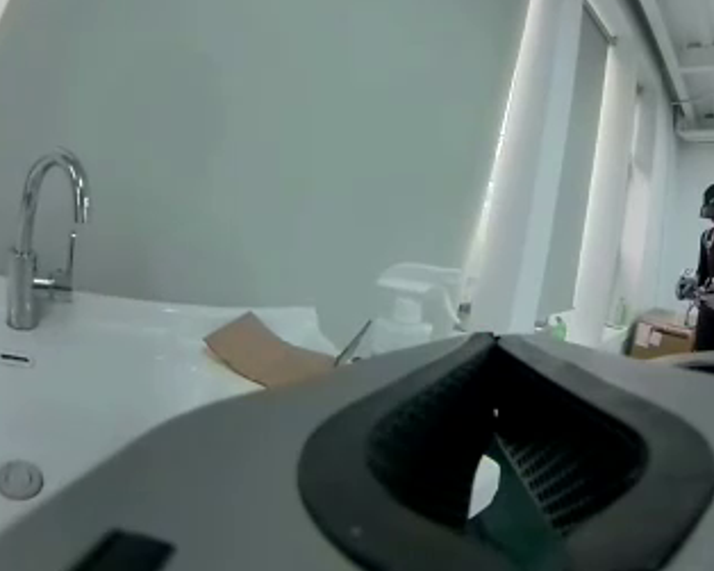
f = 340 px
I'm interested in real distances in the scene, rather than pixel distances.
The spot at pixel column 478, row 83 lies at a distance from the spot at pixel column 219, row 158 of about 1.05 metres.
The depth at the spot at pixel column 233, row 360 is 0.63 metres.
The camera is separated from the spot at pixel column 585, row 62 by 1.45 metres.
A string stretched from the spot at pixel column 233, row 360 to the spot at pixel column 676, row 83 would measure 3.53 metres.
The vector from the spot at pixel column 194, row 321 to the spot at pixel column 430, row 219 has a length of 0.87 metres.
